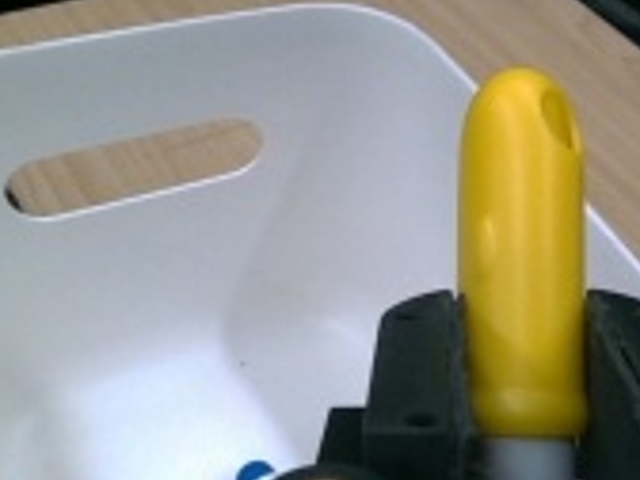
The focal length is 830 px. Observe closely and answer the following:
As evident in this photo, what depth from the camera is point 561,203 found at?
107mm

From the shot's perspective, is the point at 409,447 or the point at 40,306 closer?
the point at 409,447

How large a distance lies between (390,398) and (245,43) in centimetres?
20.9

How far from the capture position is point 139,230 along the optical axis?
0.996 feet

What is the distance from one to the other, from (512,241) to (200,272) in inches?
9.31

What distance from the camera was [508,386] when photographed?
0.306 ft

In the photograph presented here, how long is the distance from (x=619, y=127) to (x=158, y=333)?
0.295 m

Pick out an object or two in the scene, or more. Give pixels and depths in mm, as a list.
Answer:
- yellow cap (523, 253): 101 mm

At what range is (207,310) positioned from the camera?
1.123 feet

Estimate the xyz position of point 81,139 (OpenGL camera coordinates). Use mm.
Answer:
(-71, 30, -272)

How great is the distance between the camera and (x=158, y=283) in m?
0.323

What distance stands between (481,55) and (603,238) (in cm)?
33.9

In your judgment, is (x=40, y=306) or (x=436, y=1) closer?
(x=40, y=306)

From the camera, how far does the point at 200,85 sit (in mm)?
275

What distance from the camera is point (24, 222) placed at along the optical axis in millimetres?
283

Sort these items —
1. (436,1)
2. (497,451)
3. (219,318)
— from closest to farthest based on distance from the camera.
(497,451) < (219,318) < (436,1)

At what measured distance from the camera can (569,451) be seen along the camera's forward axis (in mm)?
92

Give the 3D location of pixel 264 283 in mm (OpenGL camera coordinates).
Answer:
(-21, -18, -343)
